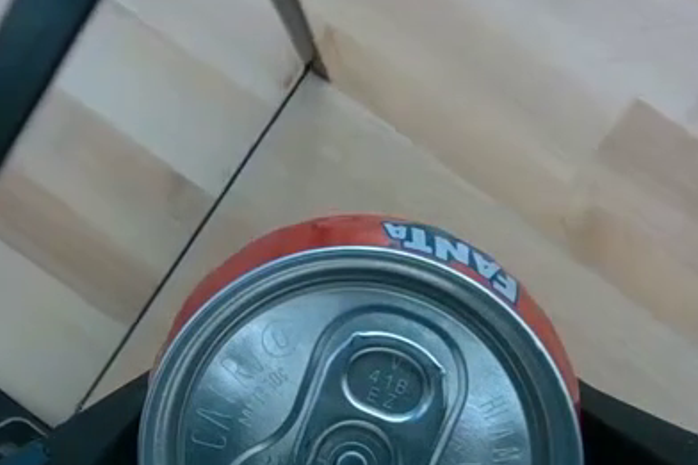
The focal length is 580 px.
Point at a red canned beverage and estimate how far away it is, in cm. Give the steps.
Position in the image: (364, 451)
Endpoints: (143, 418), (576, 418)
Span in the image = 576 - 143 = 433 px
Real span ≈ 5.3 cm
Depth = focal length * real span / span in the image = 580 * 5.3 / 433 = 7.1 cm
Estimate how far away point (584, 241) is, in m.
0.245
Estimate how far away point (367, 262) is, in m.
0.071
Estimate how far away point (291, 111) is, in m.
0.210
